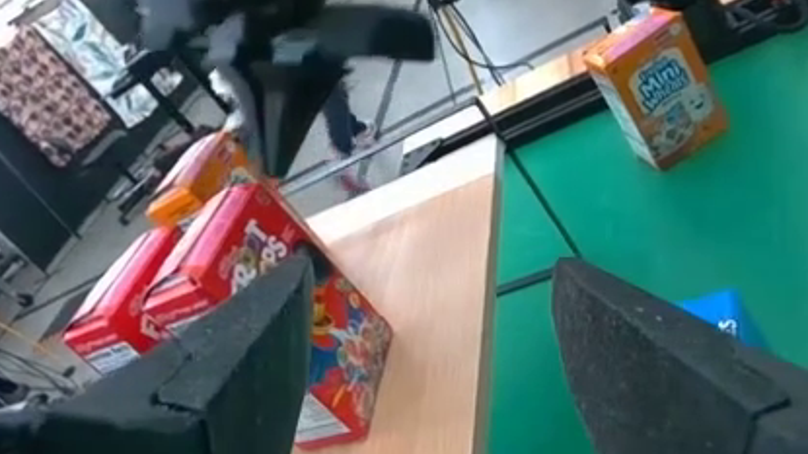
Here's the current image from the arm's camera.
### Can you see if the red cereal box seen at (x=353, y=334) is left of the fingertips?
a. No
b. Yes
b. Yes

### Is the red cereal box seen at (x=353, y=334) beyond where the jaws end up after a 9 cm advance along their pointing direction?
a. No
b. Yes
b. Yes

